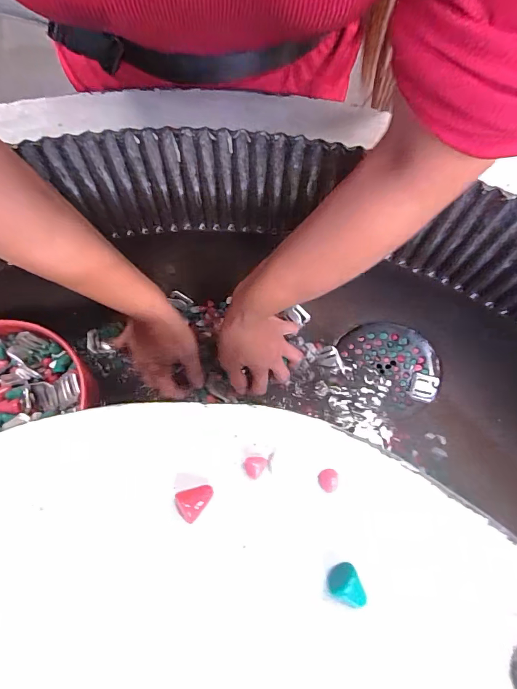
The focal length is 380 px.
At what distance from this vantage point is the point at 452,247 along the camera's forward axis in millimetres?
330

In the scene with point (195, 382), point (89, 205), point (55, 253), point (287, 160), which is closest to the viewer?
point (55, 253)

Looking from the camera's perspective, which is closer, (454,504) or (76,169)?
(454,504)

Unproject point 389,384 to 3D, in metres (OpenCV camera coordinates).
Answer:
(0.166, 0.051, 0.482)

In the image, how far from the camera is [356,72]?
39.9 cm

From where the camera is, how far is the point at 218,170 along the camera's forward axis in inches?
12.78

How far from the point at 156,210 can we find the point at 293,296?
0.528 ft

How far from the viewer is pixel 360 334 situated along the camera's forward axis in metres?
0.48

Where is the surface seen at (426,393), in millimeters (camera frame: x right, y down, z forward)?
(208, 60, 469)

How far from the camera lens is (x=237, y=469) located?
7.02 inches

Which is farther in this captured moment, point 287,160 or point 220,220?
point 220,220

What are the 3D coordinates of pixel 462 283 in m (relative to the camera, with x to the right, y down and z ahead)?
(0.192, -0.057, 0.357)

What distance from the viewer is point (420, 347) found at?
0.46 m

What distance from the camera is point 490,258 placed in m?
0.32

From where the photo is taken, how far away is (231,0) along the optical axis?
0.17 metres

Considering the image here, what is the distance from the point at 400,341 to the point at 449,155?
12.13 inches

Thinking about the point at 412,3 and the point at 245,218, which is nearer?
the point at 412,3

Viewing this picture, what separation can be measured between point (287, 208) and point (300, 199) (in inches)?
0.69

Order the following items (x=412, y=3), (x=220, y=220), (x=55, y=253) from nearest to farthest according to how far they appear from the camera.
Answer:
(x=412, y=3) < (x=55, y=253) < (x=220, y=220)

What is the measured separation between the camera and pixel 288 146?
11.62 inches

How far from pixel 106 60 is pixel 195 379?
30.9 centimetres

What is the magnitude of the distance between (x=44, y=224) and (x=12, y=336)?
19.4cm

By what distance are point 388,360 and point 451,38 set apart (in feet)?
1.22
